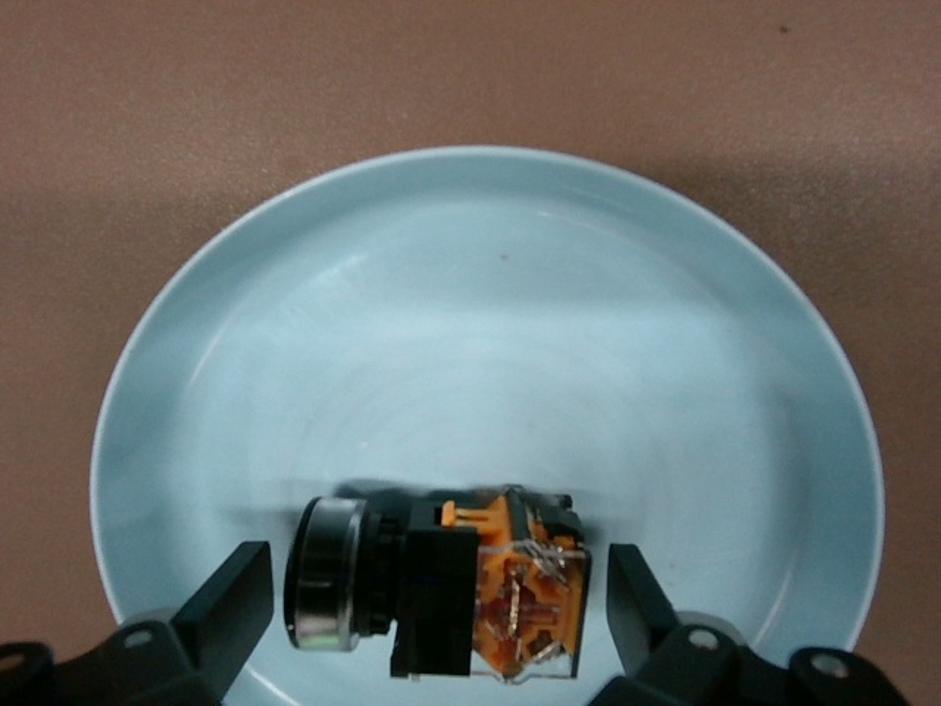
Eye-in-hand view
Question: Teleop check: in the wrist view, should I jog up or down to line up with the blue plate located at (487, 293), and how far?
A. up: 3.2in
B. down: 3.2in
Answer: A.

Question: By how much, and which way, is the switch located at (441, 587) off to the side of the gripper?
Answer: Right: 0.1in

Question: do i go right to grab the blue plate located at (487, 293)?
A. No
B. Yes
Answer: B.

